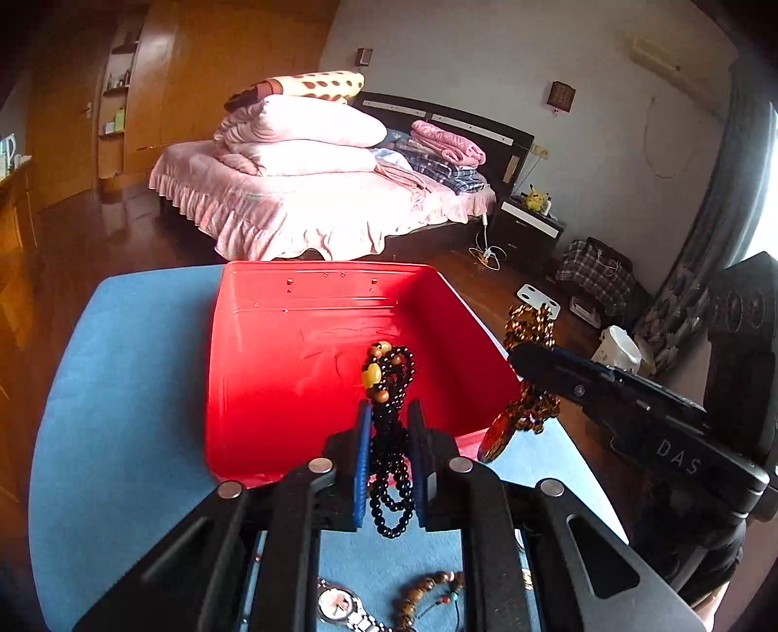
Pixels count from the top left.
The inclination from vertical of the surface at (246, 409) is 87°.
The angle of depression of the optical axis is 37°.
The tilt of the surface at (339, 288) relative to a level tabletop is 88°.
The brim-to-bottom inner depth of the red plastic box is 62 mm.
